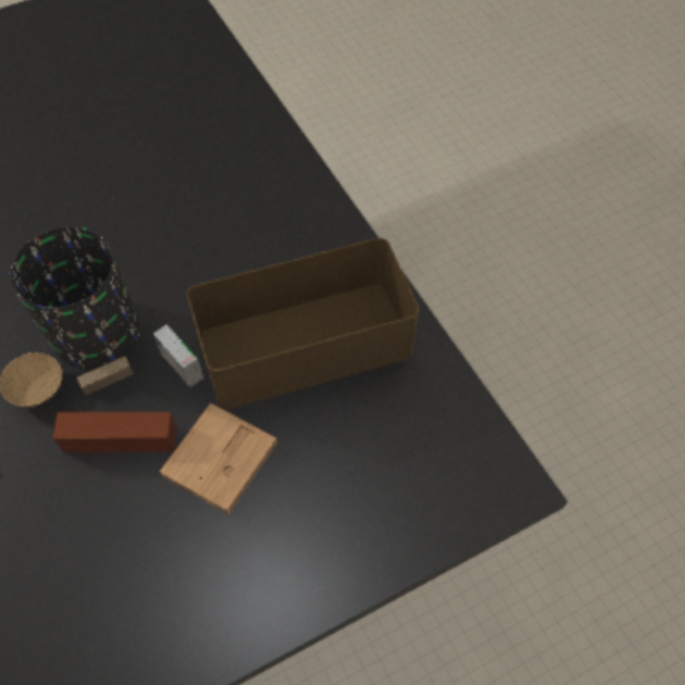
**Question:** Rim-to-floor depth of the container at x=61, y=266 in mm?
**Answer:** 155 mm.

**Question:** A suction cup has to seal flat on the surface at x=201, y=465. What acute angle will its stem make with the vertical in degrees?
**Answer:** 0°.

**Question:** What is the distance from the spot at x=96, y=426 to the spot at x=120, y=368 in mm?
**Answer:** 110 mm.

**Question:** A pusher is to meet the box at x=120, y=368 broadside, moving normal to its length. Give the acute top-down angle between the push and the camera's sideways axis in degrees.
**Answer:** 61°.

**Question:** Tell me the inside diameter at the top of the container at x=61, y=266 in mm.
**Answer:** 134 mm.

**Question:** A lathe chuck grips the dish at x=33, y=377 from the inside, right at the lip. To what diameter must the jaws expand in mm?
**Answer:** 86 mm.

